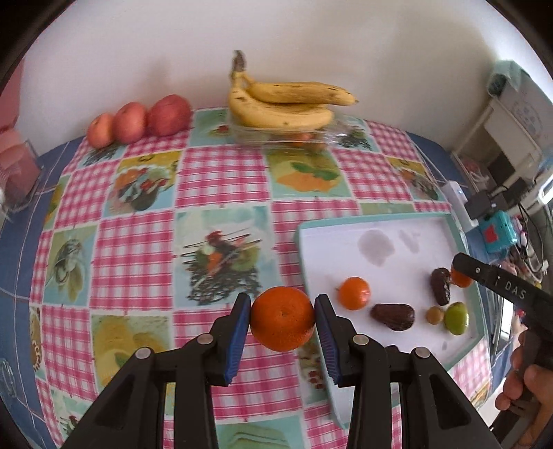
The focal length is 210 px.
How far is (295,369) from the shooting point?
195 millimetres

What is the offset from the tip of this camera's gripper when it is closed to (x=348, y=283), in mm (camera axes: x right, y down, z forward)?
(72, 8, 82)

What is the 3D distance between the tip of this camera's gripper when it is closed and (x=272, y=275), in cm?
10.4

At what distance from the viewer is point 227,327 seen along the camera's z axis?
0.268ft

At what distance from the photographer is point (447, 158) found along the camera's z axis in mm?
453

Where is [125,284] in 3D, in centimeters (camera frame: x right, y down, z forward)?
(-18.3, 4.9, 20.0)

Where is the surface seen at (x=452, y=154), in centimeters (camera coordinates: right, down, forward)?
(57.2, -29.5, 48.3)

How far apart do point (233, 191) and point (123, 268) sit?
17.5 cm

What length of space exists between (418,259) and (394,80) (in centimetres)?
39.7

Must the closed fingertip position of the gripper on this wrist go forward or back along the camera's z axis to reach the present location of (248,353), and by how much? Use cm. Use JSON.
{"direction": "forward", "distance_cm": 6.5}

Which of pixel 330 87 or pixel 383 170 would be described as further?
pixel 383 170

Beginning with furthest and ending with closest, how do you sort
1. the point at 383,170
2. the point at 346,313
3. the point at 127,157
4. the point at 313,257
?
the point at 383,170
the point at 127,157
the point at 313,257
the point at 346,313

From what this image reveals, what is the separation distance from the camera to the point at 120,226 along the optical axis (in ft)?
0.74

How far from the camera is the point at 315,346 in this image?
20.9cm

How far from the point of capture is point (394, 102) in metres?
0.37

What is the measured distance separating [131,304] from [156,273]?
0.05 meters

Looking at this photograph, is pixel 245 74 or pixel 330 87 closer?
pixel 245 74

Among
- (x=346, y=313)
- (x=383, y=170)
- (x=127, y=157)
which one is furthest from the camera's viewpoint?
(x=383, y=170)

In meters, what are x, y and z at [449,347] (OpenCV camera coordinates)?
(0.261, 0.161, 0.219)

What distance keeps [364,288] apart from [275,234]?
0.395 feet

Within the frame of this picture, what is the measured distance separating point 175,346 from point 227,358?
0.16 m

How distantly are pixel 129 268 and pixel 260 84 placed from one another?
30.9 cm

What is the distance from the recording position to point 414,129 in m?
0.44

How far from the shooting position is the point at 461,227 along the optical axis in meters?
0.33

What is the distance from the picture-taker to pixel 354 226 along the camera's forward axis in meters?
0.26

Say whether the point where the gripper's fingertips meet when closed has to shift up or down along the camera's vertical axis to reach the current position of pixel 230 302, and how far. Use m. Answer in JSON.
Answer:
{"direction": "down", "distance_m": 0.028}

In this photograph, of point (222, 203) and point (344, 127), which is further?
point (344, 127)
